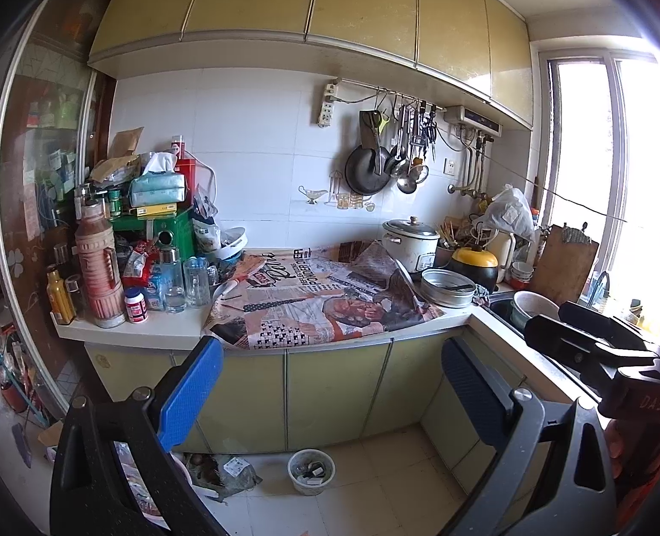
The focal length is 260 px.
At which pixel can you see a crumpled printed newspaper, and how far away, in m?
[324,301], 0.817 m

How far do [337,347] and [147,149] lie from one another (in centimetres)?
102.1

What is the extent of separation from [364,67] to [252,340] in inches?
37.64

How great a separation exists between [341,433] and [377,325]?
1.916 feet

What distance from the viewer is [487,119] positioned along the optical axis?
989 mm

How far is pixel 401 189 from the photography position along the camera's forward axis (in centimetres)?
107.8

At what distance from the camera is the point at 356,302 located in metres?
0.82

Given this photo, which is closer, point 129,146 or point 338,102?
point 129,146

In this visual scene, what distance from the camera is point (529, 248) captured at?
1.05 meters

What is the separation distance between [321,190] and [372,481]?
1.28 meters

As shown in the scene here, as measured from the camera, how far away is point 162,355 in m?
0.57

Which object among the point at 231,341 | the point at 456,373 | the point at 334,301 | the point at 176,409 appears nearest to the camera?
the point at 176,409

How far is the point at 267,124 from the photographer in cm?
90.2

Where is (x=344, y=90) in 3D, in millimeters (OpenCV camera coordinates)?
(56, -727, 901)

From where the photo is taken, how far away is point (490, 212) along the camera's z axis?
40.48 inches

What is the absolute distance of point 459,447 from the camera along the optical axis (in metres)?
0.81

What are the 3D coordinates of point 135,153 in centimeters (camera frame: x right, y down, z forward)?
(-78.7, -45.6, 76.9)

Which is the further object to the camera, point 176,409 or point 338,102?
point 338,102

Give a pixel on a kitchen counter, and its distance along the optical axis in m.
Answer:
[170,328], 0.577 m
